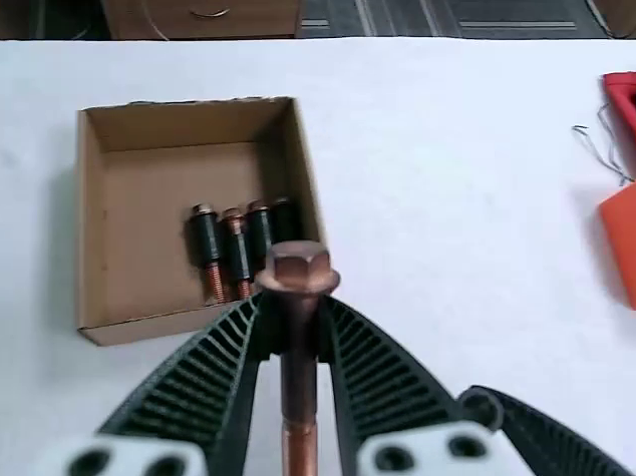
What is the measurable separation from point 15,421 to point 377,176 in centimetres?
31.9

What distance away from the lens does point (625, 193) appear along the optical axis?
0.404 metres

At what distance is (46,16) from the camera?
1.353 metres

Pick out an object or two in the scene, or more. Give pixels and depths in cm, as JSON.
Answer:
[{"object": "bolt", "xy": [296, 299], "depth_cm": 12.2}, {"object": "cardboard box", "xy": [147, 128], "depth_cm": 36.4}]

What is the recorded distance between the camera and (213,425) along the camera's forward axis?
0.085 meters

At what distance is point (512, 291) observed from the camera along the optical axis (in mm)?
372

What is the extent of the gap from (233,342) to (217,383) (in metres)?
0.014

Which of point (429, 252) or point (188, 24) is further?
point (188, 24)

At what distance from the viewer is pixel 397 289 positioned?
35.7cm

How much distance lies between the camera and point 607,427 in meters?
0.334

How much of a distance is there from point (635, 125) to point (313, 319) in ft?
1.641

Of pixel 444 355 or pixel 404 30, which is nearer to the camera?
pixel 444 355

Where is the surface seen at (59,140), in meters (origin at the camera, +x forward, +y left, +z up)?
(0.372, 0.211, 0.080)

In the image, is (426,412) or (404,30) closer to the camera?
(426,412)

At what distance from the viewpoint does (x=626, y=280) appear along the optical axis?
1.291 ft

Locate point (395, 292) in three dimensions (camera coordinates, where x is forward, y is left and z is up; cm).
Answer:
(35.6, -6.1, -4.3)

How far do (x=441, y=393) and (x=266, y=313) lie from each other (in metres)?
0.053

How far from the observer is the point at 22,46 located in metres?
0.417
